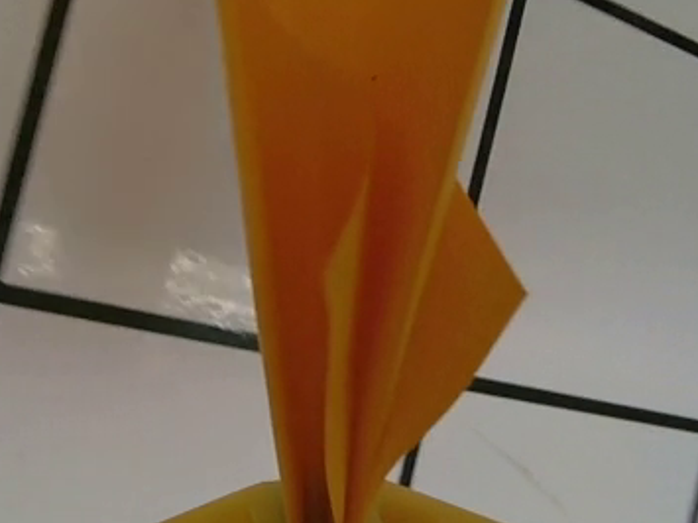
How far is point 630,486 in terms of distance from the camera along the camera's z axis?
0.22 m

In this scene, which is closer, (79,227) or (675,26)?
(79,227)

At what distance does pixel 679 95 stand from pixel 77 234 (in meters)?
0.16

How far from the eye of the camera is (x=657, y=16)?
207 millimetres

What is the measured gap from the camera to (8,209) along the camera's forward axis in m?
0.14

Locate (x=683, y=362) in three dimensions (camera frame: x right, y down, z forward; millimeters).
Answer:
(93, 28, 223)

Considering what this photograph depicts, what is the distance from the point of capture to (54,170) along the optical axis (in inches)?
5.63

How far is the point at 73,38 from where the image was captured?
142mm

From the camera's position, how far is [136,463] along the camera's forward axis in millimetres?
156

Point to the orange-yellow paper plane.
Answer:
(360, 48)

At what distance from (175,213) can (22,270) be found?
3.1cm

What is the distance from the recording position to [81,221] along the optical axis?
14.6 cm

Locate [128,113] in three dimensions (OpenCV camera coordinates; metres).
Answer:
(-0.043, -0.029, 0.148)

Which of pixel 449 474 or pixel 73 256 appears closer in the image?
pixel 73 256

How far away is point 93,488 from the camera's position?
6.01 inches

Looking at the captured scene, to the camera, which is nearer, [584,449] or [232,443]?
[232,443]

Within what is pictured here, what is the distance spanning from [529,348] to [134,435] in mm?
99

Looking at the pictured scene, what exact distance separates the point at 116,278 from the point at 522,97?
0.10 metres
